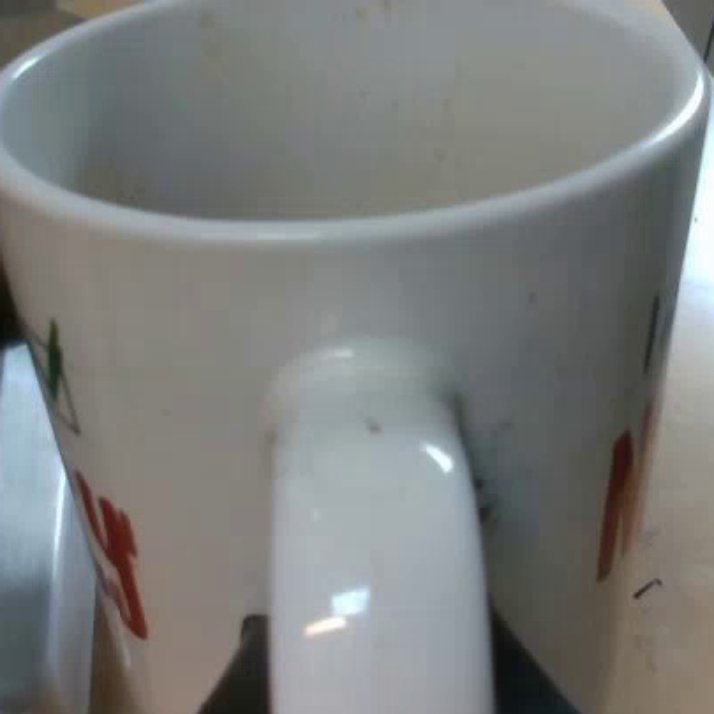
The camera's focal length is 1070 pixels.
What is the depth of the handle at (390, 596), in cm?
8.9
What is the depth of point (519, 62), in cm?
15.8
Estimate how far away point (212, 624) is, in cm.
13.7
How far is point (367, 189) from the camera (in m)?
0.170
